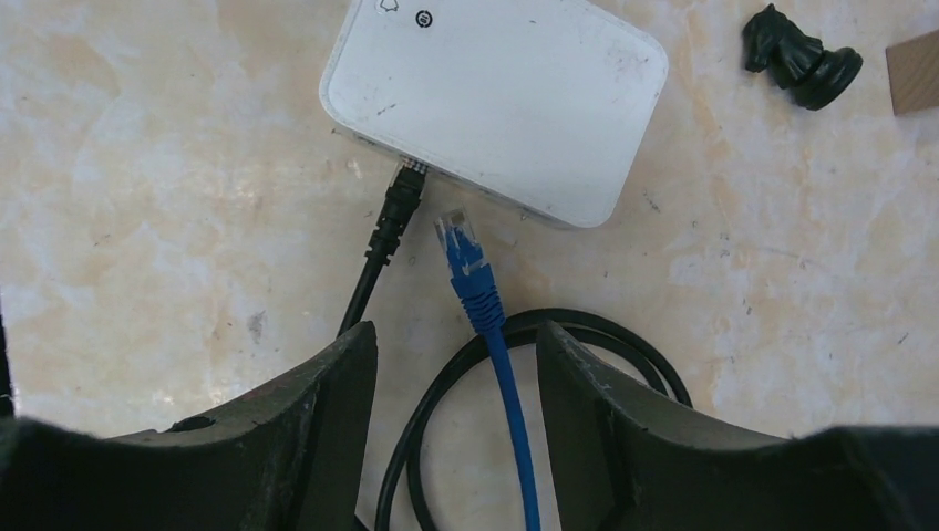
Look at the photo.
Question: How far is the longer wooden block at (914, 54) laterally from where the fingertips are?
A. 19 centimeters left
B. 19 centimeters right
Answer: B

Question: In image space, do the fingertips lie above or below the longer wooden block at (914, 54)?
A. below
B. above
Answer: A

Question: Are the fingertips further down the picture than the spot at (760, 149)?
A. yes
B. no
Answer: A

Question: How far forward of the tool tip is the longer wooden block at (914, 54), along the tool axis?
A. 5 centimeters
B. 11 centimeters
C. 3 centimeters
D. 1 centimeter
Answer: B

